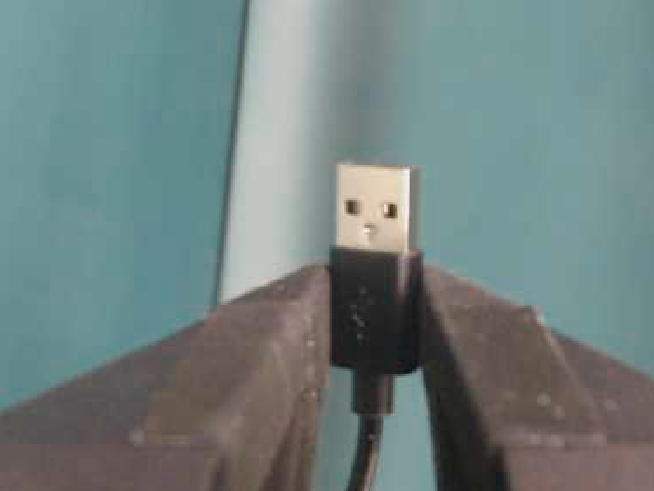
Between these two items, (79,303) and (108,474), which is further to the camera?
(79,303)

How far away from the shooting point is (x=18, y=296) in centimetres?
39.1

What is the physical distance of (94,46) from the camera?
1.322 ft

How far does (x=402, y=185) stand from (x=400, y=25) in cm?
34.4

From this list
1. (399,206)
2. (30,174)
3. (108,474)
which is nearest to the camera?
(108,474)

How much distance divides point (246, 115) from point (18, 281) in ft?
0.45

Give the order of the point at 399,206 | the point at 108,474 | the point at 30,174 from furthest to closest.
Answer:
the point at 30,174
the point at 399,206
the point at 108,474

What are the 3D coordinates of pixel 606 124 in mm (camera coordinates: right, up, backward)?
(114, 50, -461)

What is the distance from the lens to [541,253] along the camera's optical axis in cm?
46.3

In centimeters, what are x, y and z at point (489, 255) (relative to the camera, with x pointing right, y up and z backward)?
(6.8, -0.4, -47.1)

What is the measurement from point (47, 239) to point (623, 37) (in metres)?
0.24

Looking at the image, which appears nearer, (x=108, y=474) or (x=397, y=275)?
(x=108, y=474)

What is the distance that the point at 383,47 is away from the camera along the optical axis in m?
0.49

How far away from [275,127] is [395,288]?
334 mm

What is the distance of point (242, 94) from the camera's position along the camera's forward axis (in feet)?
1.59

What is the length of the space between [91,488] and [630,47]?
0.42 meters

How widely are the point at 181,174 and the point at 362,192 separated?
0.30m

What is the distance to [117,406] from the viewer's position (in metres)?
0.09

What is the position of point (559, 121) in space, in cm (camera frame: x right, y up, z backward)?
(9.6, 5.2, -46.9)

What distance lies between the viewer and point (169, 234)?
0.45 metres

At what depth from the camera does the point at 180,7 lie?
43.6 cm

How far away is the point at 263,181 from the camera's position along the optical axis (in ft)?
1.59
